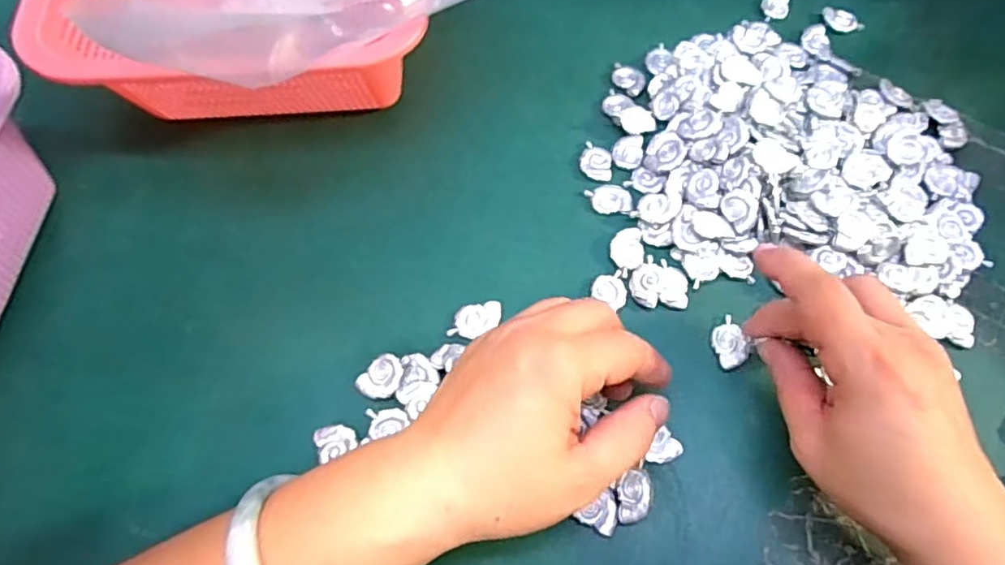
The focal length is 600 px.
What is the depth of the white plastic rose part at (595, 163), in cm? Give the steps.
Opposite edges: (595, 146), (595, 181)
Actual size: about 2.1 cm
Size in pixels = 181 - 146 = 35 px
Depth = focal length * actual size / size in pixels = 600 * 2.1 / 35 = 36.0 cm
